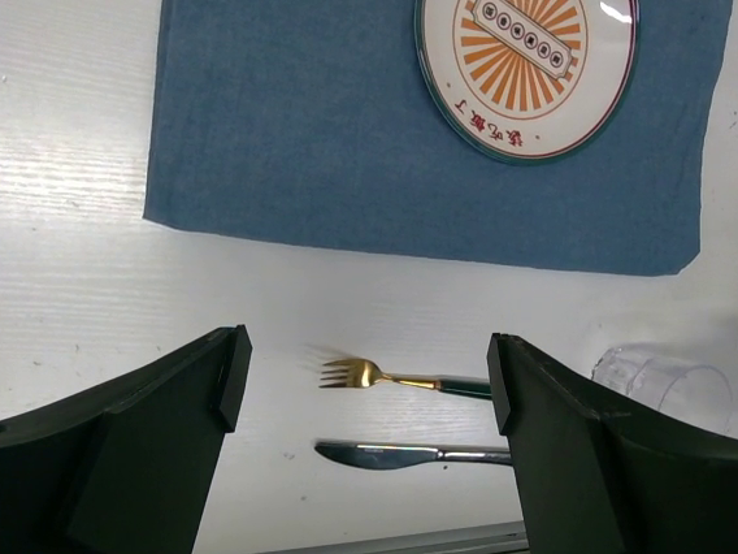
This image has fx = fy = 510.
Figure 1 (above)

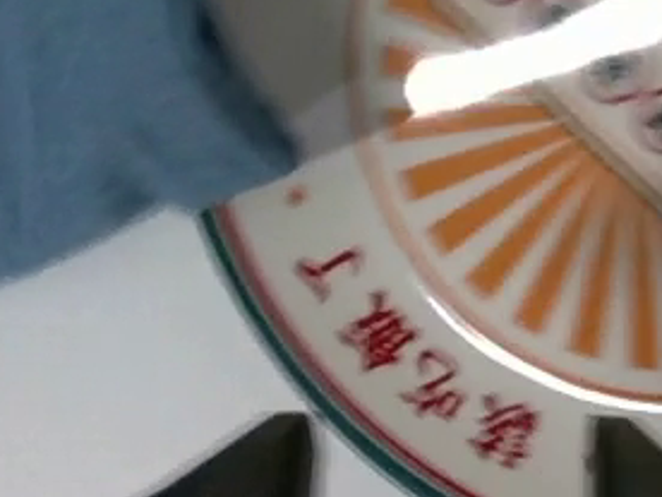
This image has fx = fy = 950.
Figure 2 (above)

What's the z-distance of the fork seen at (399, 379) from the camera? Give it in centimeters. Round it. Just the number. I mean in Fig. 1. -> 42
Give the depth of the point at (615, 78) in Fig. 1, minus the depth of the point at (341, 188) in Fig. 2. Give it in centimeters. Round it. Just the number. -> 21
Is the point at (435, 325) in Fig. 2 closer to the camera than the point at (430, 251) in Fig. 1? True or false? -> true
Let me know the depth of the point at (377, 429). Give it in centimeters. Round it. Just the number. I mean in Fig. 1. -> 42
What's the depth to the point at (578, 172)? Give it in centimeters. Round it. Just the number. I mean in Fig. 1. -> 44
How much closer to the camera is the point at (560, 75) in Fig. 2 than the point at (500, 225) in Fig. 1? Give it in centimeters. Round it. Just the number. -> 24
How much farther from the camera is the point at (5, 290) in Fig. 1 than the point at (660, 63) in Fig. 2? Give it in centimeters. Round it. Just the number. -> 17
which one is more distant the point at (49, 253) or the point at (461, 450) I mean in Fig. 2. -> point at (49, 253)
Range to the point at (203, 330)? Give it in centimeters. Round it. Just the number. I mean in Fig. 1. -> 37
